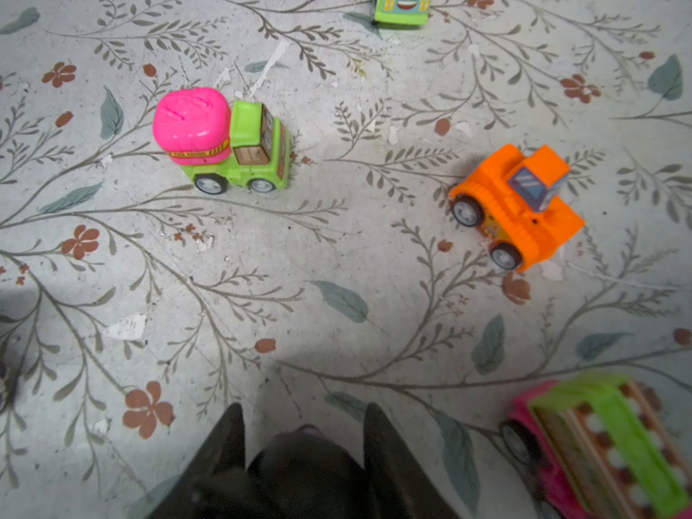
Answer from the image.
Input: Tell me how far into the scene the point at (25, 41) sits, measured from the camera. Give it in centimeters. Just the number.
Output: 13.6
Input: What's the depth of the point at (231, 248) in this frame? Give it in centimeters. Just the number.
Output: 12.1
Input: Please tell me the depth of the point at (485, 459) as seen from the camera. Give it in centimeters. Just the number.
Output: 11.4
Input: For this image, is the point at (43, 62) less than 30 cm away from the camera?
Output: yes
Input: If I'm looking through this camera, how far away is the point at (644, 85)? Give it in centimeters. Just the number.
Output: 17.8
